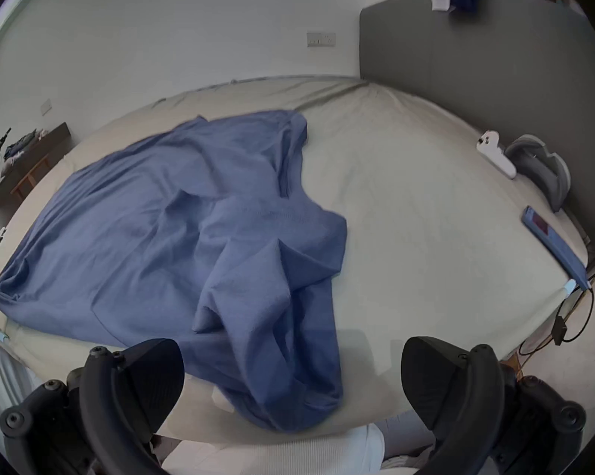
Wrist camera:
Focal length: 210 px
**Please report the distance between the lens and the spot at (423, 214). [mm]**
Looks like 150 mm.

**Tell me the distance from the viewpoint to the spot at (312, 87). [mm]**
It's 315 mm away.

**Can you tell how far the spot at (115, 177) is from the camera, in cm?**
Estimated at 21.6 cm.

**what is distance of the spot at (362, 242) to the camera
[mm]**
Roughly 140 mm.

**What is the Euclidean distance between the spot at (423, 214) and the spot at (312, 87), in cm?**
approx 30.8 cm

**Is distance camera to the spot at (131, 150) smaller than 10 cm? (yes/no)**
no

